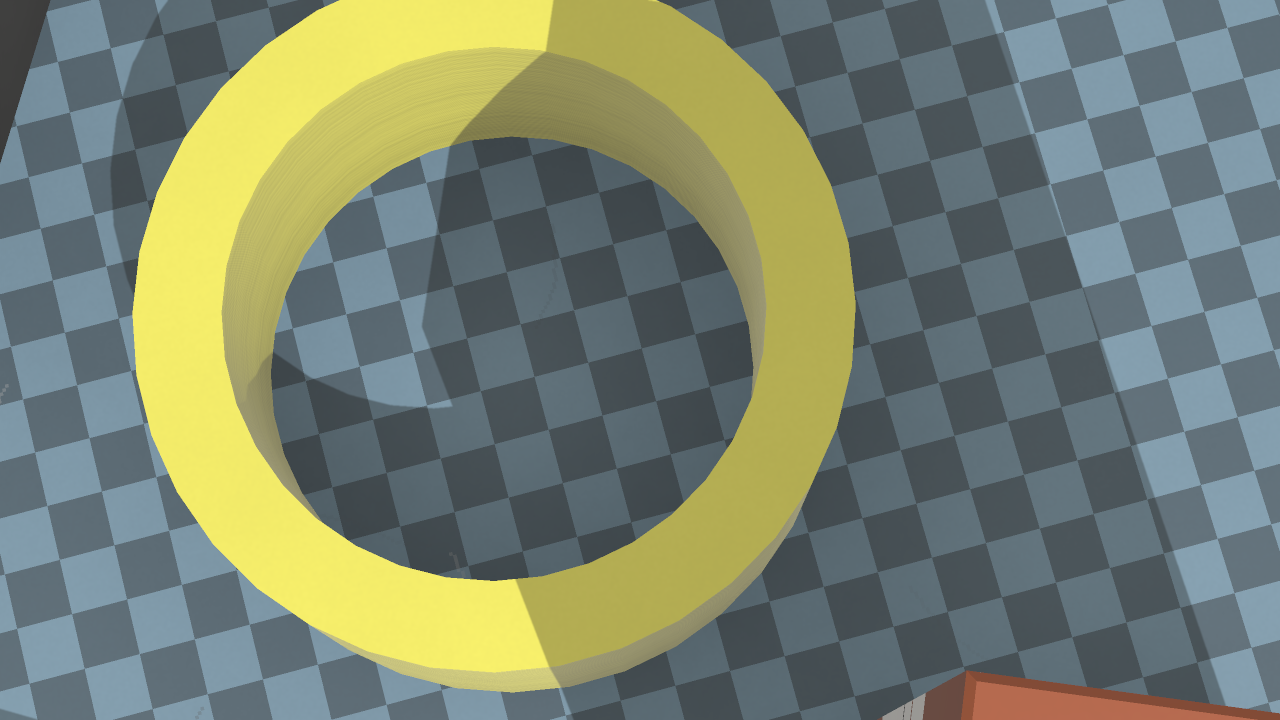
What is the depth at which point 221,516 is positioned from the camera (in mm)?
360

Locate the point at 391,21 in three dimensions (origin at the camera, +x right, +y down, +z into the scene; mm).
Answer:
(-35, -48, 372)

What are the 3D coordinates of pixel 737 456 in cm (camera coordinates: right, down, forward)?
(1.3, 1.3, 36.1)

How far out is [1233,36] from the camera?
421 millimetres

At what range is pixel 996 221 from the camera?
0.416 metres

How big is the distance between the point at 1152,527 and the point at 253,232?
146 mm

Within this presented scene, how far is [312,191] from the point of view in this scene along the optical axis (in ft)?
1.302

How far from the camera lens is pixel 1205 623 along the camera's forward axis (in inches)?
15.92

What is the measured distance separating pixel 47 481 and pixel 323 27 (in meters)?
0.090

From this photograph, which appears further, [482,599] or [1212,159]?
[1212,159]

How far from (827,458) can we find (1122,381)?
48 millimetres

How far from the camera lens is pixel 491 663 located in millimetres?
356

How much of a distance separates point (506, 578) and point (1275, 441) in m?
0.122

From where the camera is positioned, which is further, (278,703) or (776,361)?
(278,703)

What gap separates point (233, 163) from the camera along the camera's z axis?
369 mm

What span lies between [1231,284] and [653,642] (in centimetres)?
11.3

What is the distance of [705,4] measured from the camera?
16.64 inches

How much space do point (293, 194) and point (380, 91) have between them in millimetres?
22

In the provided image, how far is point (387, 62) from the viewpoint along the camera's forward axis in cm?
37.1

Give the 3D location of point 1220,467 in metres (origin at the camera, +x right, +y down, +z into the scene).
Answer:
(0.091, 0.017, 0.409)
